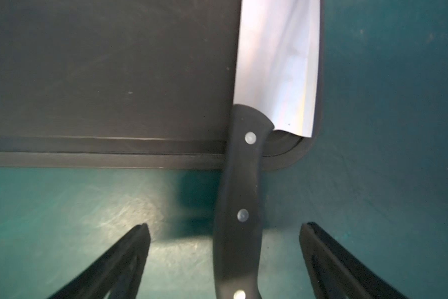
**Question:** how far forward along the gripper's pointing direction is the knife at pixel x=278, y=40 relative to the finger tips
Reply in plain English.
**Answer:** The remaining forward travel before the fingers are even with the knife at pixel x=278, y=40 is 4 in.

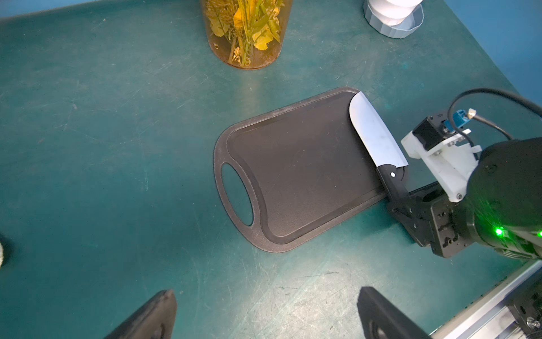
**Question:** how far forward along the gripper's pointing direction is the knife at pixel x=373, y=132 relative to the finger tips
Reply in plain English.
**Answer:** The remaining forward travel before the fingers are even with the knife at pixel x=373, y=132 is 10 in.

